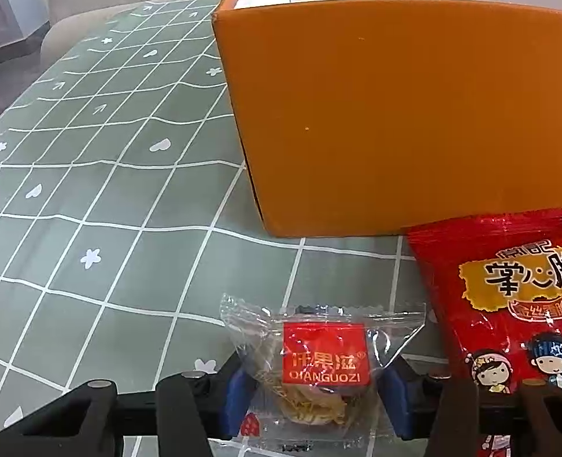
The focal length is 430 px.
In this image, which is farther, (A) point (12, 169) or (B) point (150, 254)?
(A) point (12, 169)

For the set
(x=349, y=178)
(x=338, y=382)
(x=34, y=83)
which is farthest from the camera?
(x=34, y=83)

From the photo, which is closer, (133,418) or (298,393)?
(133,418)

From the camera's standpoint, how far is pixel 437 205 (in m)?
0.18

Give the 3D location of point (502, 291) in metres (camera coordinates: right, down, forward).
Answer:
(0.084, 0.023, 0.147)

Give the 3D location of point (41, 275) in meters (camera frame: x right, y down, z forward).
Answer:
(-0.140, 0.025, 0.223)

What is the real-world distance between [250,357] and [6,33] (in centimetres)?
234.5

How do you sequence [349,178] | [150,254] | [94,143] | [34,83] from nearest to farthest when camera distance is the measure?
[349,178] → [150,254] → [94,143] → [34,83]

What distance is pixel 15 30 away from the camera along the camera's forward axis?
1.68m

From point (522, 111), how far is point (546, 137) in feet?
0.06

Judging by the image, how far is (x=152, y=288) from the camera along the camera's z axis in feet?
0.67

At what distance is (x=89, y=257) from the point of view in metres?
0.23

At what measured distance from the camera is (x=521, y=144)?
149 mm

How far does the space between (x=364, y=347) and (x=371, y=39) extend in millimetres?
97

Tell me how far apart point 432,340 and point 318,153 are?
3.45 inches

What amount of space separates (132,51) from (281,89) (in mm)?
334

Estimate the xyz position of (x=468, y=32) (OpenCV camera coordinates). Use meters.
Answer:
(0.059, -0.065, 0.119)

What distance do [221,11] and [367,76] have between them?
53 mm

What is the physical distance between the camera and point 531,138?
0.479 feet

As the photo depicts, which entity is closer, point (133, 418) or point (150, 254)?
point (133, 418)

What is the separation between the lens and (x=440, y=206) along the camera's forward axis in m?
0.18

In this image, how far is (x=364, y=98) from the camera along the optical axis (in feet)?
0.47

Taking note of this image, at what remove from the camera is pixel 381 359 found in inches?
4.76
